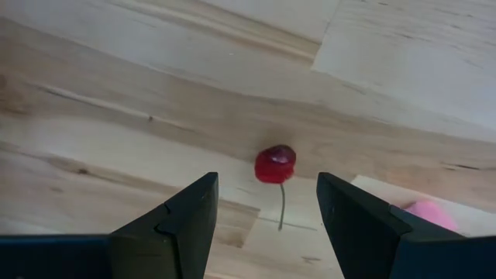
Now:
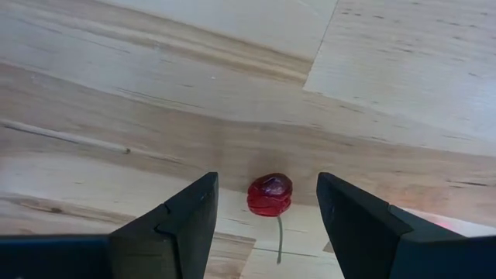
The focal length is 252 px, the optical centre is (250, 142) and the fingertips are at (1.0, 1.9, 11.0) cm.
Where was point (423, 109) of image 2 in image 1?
[422, 93]
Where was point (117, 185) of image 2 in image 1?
[139, 151]
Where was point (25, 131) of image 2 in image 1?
[60, 95]
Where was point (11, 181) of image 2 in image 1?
[45, 142]
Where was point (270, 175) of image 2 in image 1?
[276, 146]
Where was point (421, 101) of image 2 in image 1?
[420, 85]
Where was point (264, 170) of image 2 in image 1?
[271, 141]
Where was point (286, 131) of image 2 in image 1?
[293, 106]
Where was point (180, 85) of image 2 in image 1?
[201, 60]
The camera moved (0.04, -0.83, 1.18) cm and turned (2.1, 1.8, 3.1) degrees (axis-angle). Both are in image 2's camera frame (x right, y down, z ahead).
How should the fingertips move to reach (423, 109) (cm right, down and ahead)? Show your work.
In image 1: (422, 93)
Lens distortion: small
With the camera's turn undone = (422, 93) rotated by (-2.1, -1.8, -3.1) degrees = (407, 95)
Parallax in x = 407 - 423 = -16 px
Pixels from centre = 407 - 250 = 157 px
Depth = (focal length * move right - pixels from centre * move ahead) / parallax = (252 * 0.04 - 157 * 1.18) / (-16) = (10.08 - 185.26) / (-16) = -175.18 / (-16) = 10.9 cm
Right of the camera = (x - centre x) * depth / focal length = (423 - 250) * 10.9 / 252 = 7.5 cm
Down from the camera = (y - centre y) * depth / focal length = (109 - 142) * 10.9 / 252 = -1.4 cm
From the fingertips = (right, down, depth) - fingertips = (7.5, -1.4, 10.9) - (1.0, 1.9, 11.0) = (6.5, -3.3, -0.1) cm
If I closed now, would that point be between the fingertips? no
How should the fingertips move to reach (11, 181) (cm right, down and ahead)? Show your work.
In image 1: (45, 142)
Lens distortion: small
With the camera's turn undone = (45, 142) rotated by (-2.1, -1.8, -3.1) degrees = (32, 163)
Parallax in x = 32 - 11 = 21 px
Pixels from centre = 32 - 250 = -218 px
Depth = (focal length * move right - pixels from centre * move ahead) / parallax = (252 * 0.04 - (-218) * 1.18) / 21 = (10.08 - (-257.24)) / 21 = 267.32 / 21 = 12.7 cm
Right of the camera ~ -12.2 cm
Down from the camera ~ 2.0 cm
From the fingertips = (right, down, depth) - fingertips = (-12.2, 2.0, 12.7) - (1.0, 1.9, 11.0) = (-13.2, 0.1, 1.7) cm
If I closed now, would that point be between the fingertips? no
